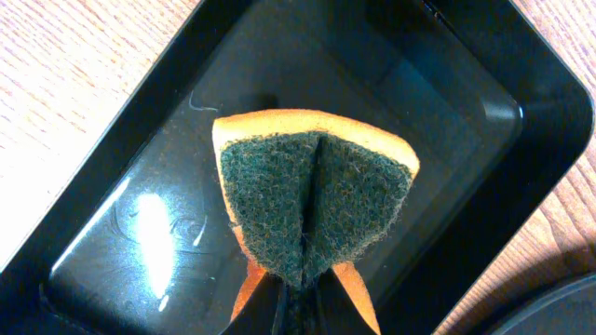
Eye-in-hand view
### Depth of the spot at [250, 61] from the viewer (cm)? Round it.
16 cm

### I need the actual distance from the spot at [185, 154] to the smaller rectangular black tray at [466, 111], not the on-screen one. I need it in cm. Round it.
17 cm

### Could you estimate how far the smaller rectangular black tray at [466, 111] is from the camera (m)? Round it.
0.18 m

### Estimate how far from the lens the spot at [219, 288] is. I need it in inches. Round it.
7 in

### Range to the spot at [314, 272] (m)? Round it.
0.08 m

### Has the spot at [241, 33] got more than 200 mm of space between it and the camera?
no

